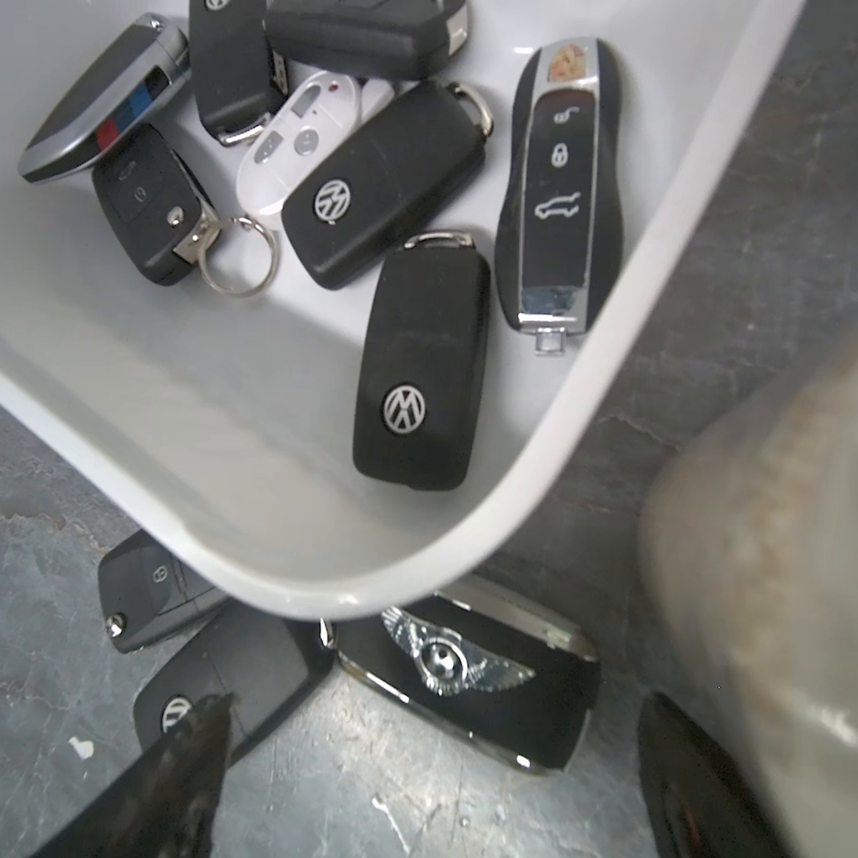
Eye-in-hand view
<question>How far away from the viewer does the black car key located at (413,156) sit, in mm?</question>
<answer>It's about 141 mm away.</answer>
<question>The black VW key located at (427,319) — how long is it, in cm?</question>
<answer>Estimated 6.7 cm.</answer>
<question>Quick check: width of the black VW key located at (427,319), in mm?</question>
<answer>Roughly 35 mm.</answer>
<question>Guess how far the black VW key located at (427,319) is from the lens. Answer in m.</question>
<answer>Roughly 0.130 m.</answer>
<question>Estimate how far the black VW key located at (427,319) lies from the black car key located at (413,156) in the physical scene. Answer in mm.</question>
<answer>Roughly 49 mm.</answer>
